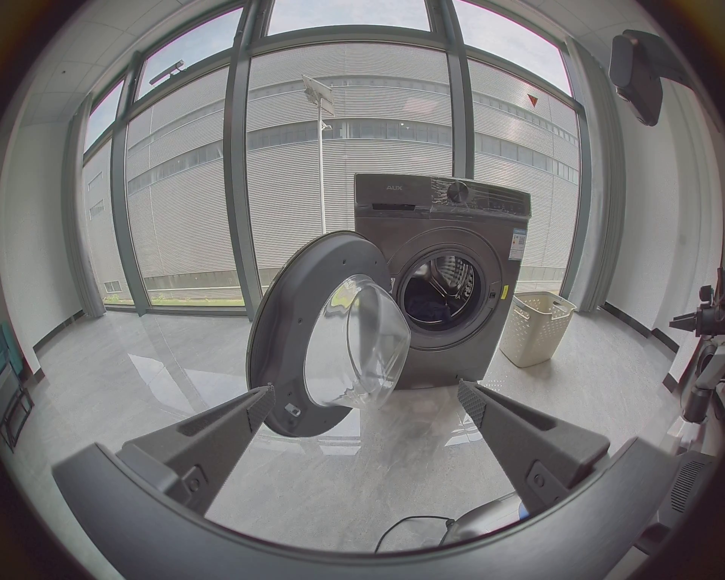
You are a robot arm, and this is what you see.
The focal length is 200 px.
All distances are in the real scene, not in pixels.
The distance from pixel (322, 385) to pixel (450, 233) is 52.3 centimetres.
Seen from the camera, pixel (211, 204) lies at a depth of 114.9 centimetres.
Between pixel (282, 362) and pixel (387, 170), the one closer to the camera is pixel (282, 362).
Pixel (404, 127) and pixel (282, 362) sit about 142.4 centimetres from each other.
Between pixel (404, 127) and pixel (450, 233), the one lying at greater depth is pixel (404, 127).
